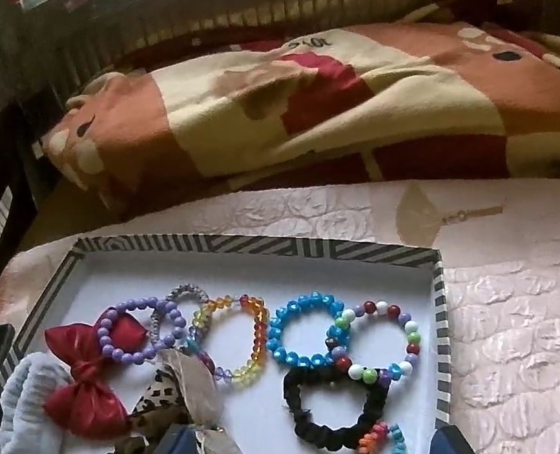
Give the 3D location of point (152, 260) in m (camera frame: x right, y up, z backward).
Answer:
(-0.114, -0.026, -0.344)

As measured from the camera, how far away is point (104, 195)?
1.251 ft

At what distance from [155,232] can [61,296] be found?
107 mm

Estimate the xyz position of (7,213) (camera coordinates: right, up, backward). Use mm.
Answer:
(-457, 53, -562)

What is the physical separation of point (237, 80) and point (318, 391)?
1.009 feet

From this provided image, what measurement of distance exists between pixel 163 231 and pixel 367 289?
191mm

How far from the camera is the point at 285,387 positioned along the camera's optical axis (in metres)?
0.232

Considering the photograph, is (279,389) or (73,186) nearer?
(279,389)

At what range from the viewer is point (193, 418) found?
8.18 inches

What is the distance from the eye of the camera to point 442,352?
0.712ft

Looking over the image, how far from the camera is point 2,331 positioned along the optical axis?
12.62 inches

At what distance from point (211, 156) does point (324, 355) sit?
0.206 meters

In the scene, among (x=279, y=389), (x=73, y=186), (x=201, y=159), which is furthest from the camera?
(x=73, y=186)

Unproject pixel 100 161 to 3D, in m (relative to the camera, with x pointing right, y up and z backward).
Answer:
(-0.169, 0.070, -0.351)

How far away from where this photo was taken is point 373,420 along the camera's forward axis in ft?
0.681

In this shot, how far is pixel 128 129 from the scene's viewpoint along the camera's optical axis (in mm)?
349

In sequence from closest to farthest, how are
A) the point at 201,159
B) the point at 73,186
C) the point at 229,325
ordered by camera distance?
the point at 229,325, the point at 201,159, the point at 73,186

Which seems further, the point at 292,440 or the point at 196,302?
the point at 196,302

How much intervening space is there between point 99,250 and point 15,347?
123 millimetres

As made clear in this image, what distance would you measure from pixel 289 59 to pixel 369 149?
144 mm

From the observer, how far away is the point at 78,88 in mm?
601

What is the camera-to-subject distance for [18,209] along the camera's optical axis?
60.6 centimetres

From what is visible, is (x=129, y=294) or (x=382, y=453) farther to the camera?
(x=129, y=294)
